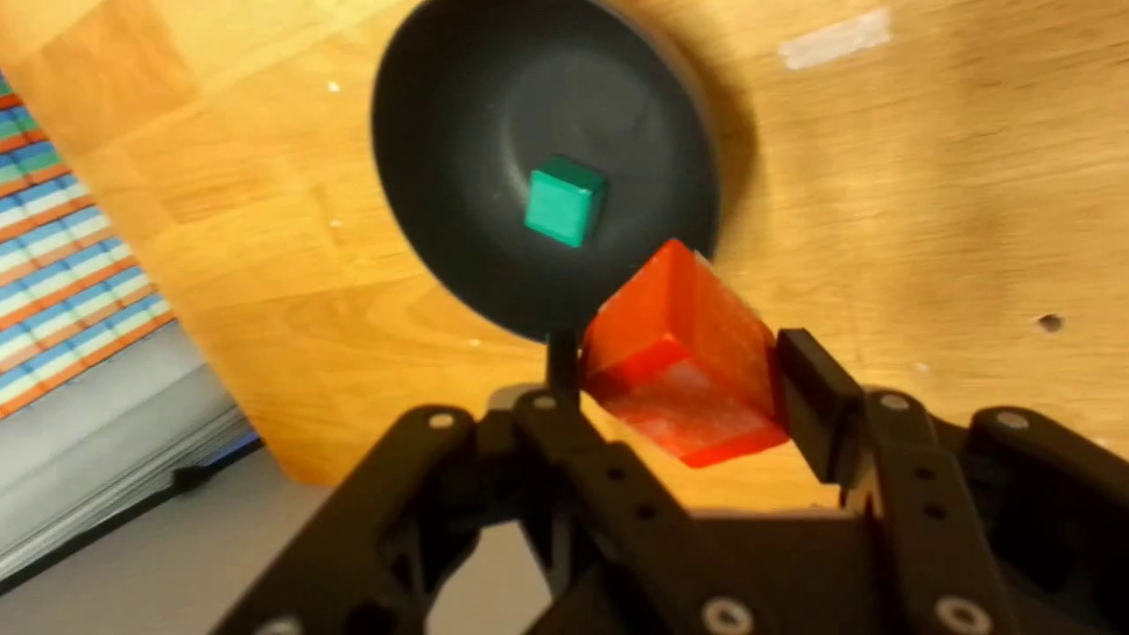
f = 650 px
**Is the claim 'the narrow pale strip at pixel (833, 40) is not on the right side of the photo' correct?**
no

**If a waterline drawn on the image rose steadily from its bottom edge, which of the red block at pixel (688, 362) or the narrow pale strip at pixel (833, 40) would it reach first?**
the red block

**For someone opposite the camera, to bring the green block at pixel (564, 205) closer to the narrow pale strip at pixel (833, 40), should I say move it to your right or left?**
left

